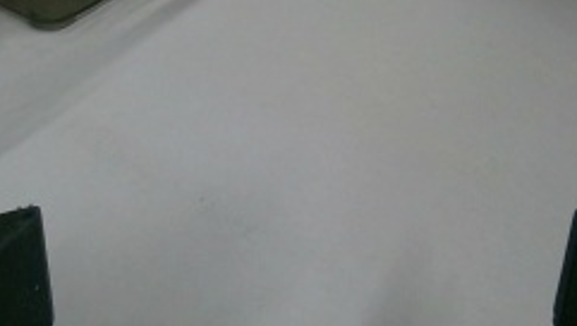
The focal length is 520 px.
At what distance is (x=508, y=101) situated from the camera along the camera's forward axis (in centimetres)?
22.4

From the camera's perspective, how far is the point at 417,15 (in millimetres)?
264

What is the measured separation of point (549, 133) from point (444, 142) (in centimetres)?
4.8

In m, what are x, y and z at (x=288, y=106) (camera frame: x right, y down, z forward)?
(0.000, -0.021, 0.199)

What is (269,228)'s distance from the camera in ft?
0.519

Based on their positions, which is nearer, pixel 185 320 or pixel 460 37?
pixel 185 320

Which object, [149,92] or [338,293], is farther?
[149,92]

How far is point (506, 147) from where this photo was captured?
20.4cm

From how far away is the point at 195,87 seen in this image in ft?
0.651

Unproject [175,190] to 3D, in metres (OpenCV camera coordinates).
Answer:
(-0.036, 0.009, 0.162)

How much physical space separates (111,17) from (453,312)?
176 mm

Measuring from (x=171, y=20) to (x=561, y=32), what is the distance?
0.194 metres

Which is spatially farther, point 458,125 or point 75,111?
point 458,125

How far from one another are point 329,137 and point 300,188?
2.8 cm

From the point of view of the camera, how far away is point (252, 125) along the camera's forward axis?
0.189 meters

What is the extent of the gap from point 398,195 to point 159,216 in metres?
0.079

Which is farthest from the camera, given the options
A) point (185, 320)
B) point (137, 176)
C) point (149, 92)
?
point (149, 92)

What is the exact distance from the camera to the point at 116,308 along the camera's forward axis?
0.132 m

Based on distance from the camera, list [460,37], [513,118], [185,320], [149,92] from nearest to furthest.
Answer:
[185,320] → [149,92] → [513,118] → [460,37]

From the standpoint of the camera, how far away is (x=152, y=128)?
179mm

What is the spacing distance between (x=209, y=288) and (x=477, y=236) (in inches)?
3.48

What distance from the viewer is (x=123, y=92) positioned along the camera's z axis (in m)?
0.190

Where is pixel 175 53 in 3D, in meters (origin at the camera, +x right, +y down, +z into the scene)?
(-0.046, -0.044, 0.210)
